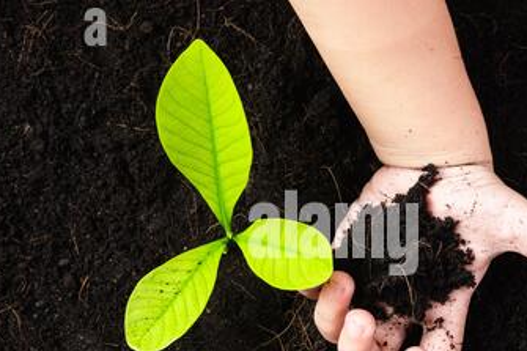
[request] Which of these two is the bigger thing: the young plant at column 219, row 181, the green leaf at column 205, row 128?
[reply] The young plant.
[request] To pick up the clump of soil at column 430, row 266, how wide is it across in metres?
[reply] Roughly 0.052 m.
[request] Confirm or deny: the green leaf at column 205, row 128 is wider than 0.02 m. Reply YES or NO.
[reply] YES.
